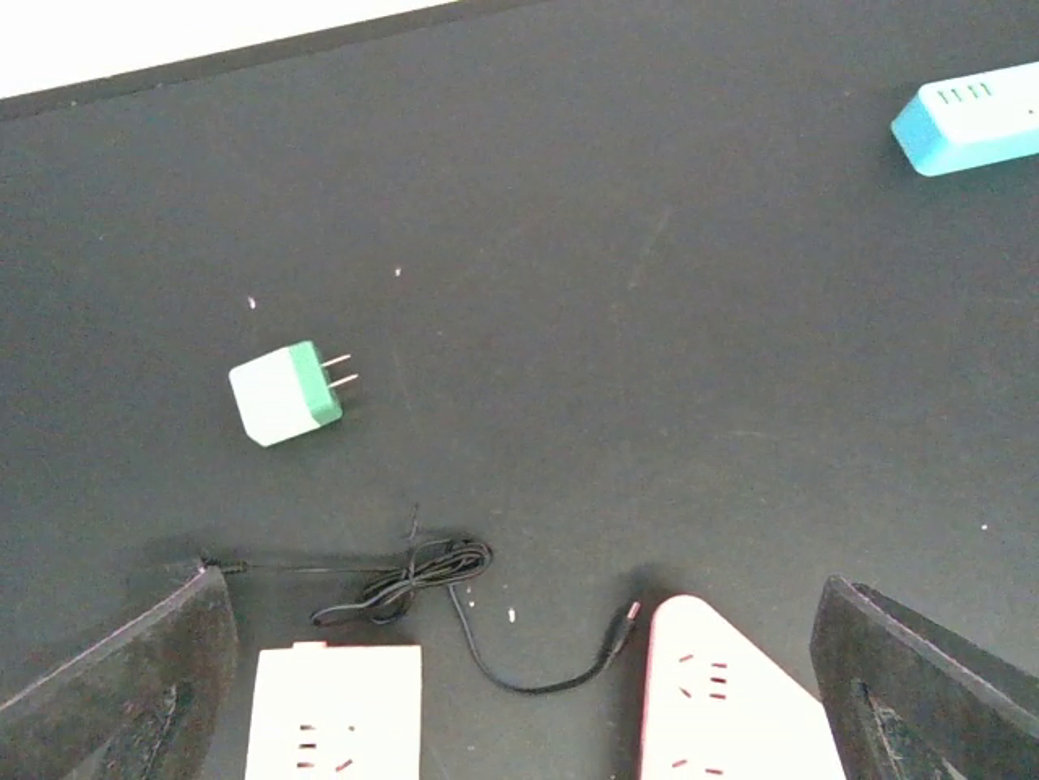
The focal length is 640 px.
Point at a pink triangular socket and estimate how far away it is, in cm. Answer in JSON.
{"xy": [731, 699], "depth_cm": 27.0}
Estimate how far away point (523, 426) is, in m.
0.349
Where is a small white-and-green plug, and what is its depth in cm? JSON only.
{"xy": [289, 392], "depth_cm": 32.0}
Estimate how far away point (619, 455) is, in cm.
34.5
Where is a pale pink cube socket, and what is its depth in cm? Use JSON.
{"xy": [333, 710], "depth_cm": 24.3}
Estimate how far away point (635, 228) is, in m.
0.396
